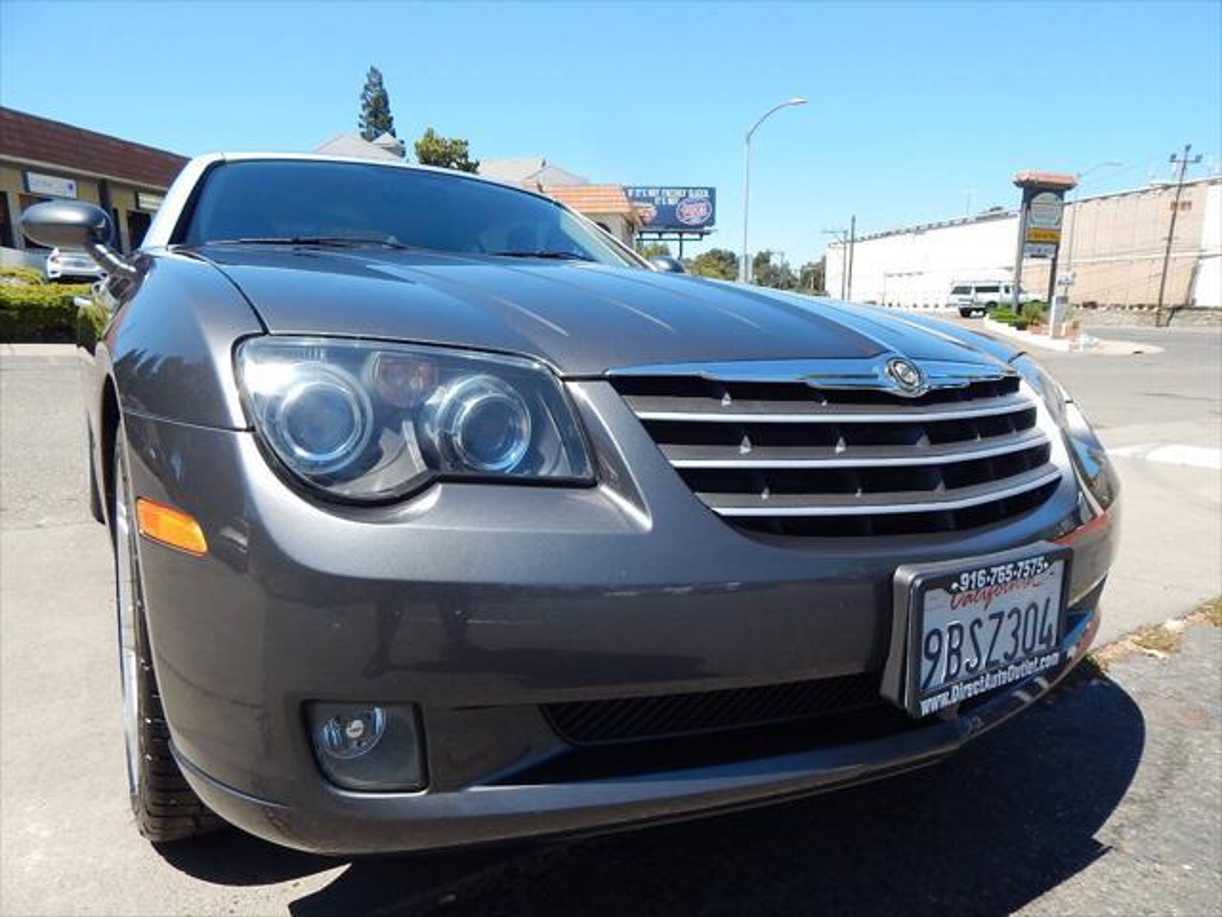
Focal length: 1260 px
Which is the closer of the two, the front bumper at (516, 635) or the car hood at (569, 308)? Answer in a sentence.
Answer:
For the front bumper at (516, 635) versus the car hood at (569, 308), closer to the camera is the front bumper.
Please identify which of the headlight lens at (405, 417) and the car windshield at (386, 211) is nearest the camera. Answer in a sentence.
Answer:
The nearer to the camera, of the headlight lens at (405, 417) and the car windshield at (386, 211), is the headlight lens.
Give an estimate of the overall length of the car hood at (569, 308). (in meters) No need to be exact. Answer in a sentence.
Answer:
Based on the photo, the length of the car hood at (569, 308) is estimated at 1.4 m.
